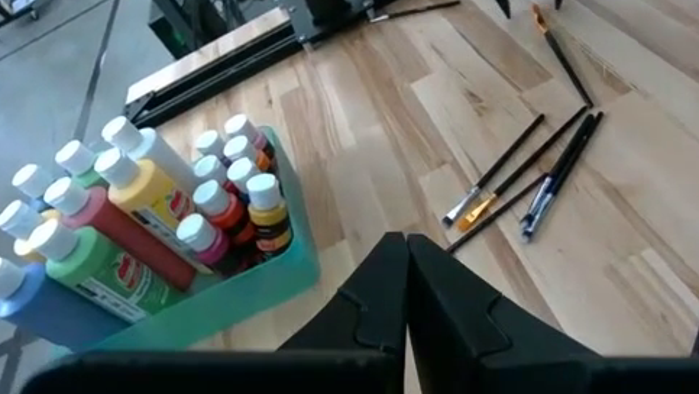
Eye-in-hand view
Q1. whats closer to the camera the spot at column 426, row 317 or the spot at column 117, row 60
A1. spot at column 426, row 317

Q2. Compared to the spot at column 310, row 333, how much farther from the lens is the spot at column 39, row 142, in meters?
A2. 2.850

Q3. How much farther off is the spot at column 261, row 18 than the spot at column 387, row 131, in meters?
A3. 0.289

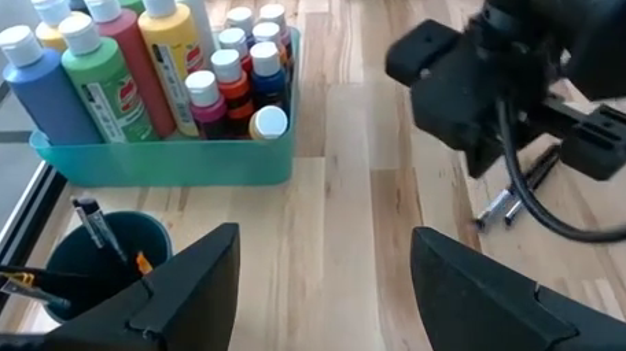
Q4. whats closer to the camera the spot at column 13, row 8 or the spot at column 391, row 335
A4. spot at column 391, row 335

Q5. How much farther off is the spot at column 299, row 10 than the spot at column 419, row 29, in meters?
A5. 0.282

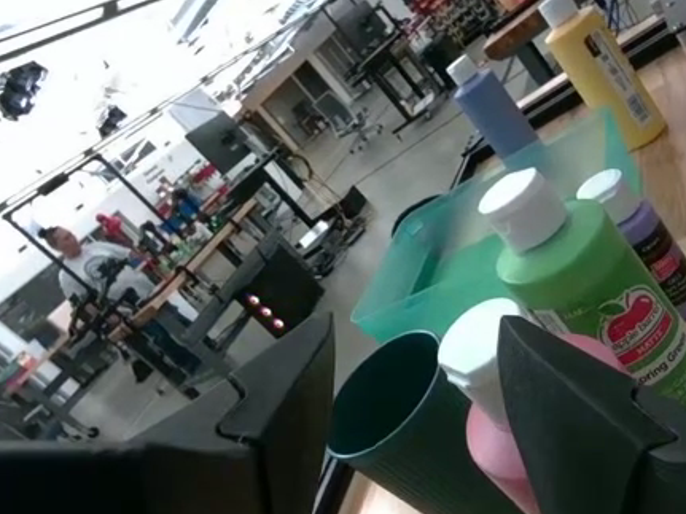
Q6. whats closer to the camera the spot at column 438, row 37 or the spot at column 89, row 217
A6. spot at column 89, row 217

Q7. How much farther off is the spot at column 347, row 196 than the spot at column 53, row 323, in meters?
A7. 0.943

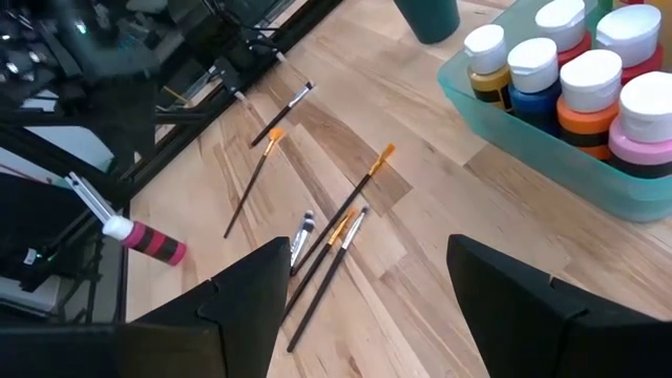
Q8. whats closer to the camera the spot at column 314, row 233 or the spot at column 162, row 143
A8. spot at column 314, row 233

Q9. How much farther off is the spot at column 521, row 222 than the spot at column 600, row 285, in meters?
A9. 0.046

